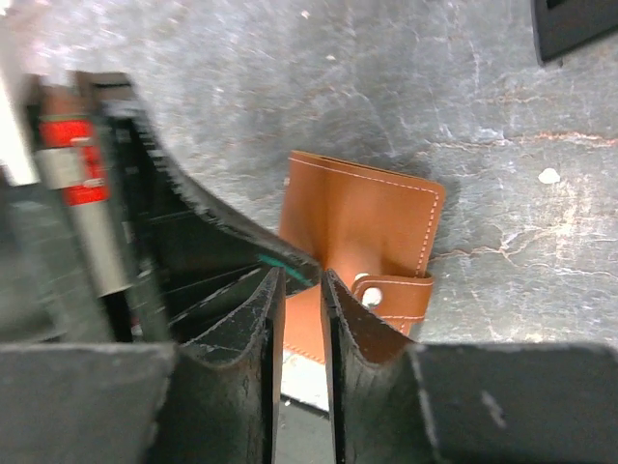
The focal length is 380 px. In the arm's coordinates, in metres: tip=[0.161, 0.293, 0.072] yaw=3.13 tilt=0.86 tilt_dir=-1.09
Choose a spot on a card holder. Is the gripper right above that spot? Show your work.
Card holder: at (363, 219)
Where the gripper would land: (341, 258)
Error right in the picture ≈ 0.012 m
Error up in the picture ≈ 0.019 m
Picture right, in the arm's axes = (cos(yaw), sin(yaw)) = (cos(3.13), sin(3.13)) = (-1.000, 0.012)
Picture up, in the arm's axes = (-sin(yaw), cos(yaw)) = (-0.012, -1.000)
Move = error right × picture right + error up × picture up = 0.012 × (-1.000, 0.012) + 0.019 × (-0.012, -1.000) = (-0.012, -0.019) m
Target = tip + move = (0.161, 0.293) + (-0.012, -0.019) = (0.149, 0.274) m
Distance to move = √((-0.012)² + (-0.019)²) = 0.022 m
Lined up (within 0.02 m)? 0.022 ≥ 0.02, so no
